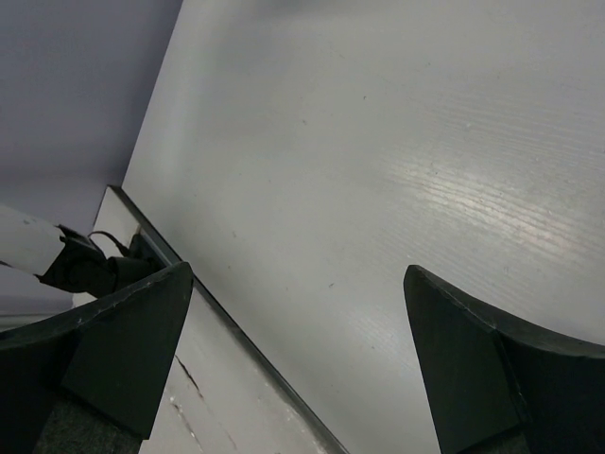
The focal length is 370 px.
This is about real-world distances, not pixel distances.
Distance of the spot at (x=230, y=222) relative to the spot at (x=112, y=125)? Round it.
42 centimetres
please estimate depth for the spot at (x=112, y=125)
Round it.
71 centimetres
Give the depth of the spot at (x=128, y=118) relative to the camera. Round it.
72 centimetres
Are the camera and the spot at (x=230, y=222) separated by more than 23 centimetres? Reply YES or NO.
YES
